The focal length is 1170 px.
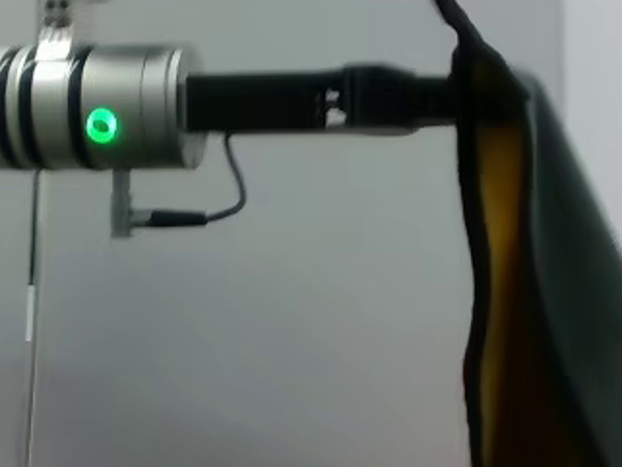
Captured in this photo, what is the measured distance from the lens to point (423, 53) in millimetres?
856

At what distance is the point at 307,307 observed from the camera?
0.795 m

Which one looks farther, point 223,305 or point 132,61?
point 223,305

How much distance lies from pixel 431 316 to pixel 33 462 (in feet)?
0.965

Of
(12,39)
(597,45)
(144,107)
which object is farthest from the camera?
(597,45)

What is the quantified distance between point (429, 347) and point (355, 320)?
6.0 centimetres

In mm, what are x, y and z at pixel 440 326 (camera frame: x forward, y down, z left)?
(837, 66, -92)

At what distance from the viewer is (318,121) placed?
0.502 m

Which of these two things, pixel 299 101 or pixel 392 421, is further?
pixel 392 421

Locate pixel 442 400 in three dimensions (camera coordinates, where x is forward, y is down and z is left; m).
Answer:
(0.831, 0.117, -0.092)

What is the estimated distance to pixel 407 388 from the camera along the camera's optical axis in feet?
2.691

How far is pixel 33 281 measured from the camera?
720 millimetres

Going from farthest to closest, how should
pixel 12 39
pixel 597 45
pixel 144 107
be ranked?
pixel 597 45 > pixel 12 39 > pixel 144 107

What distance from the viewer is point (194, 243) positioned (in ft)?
2.517

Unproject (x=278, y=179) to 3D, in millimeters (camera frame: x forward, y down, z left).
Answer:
(798, -37, 22)

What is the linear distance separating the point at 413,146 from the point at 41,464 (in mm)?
340

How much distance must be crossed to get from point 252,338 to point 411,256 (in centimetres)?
13.5

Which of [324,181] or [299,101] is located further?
[324,181]

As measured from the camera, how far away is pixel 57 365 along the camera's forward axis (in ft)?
2.360

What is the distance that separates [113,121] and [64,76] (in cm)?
2.9

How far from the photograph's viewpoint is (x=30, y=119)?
1.650ft

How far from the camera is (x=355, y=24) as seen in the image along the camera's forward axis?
83.6 centimetres

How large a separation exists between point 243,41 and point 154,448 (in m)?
0.279
